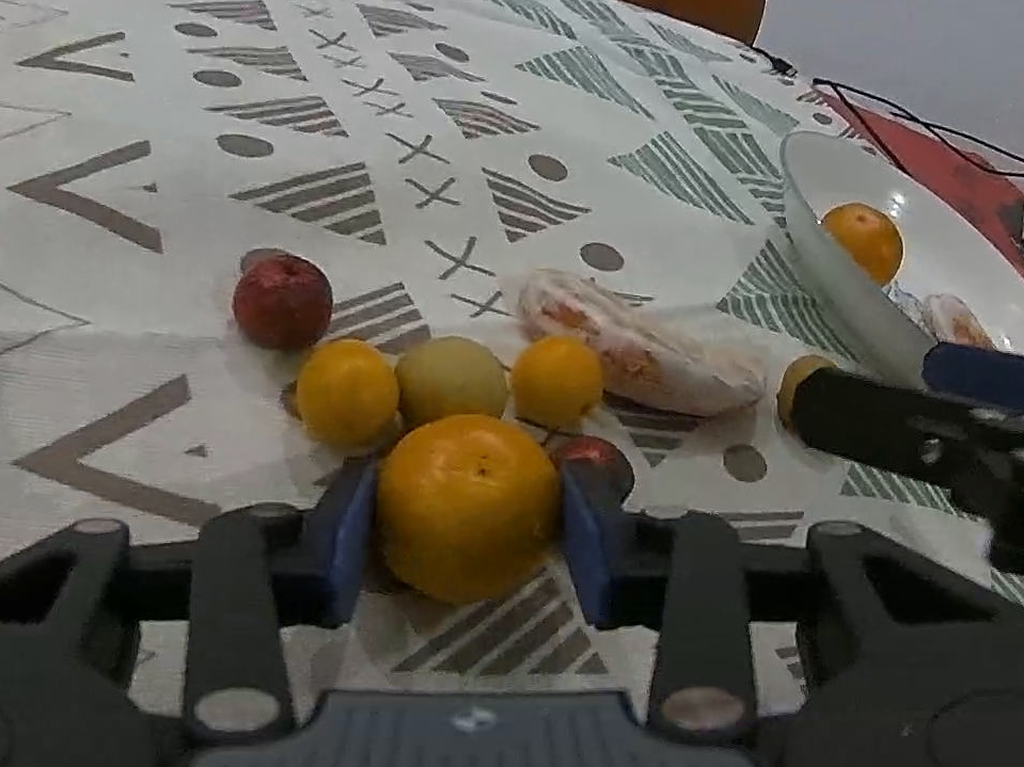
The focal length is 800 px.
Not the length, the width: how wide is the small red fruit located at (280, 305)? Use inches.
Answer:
1.0
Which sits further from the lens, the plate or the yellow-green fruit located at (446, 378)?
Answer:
plate
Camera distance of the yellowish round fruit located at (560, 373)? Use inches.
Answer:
8.1
